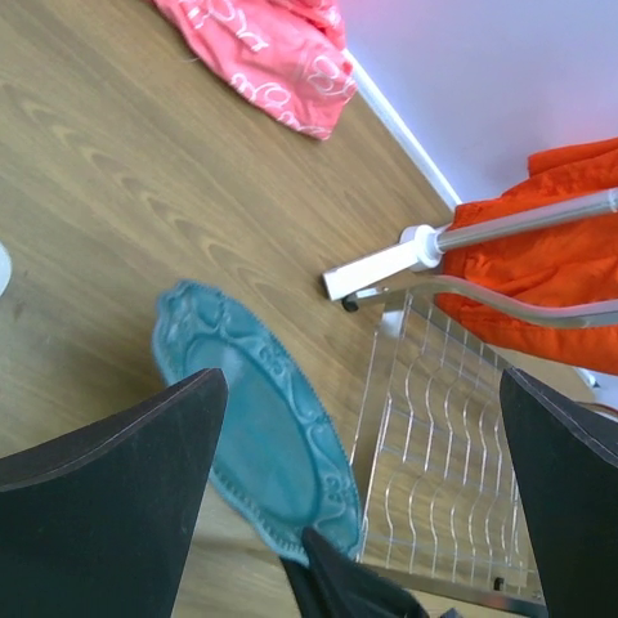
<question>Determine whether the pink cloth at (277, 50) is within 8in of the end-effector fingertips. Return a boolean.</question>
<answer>False</answer>
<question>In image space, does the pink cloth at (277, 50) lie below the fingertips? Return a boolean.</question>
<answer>False</answer>
